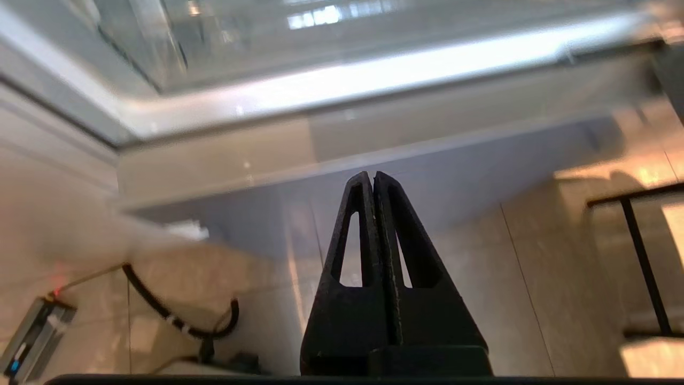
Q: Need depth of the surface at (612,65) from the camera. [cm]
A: Estimated at 37.6 centimetres.
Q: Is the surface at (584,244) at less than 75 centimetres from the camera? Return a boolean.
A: False
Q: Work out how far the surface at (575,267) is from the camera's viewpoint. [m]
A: Approximately 1.116 metres.
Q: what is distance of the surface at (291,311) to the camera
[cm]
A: Estimated at 106.3 centimetres.
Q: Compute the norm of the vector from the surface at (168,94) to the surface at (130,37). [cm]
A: About 6.3 centimetres, straight-line.
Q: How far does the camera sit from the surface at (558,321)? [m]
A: Maybe 1.069 metres.
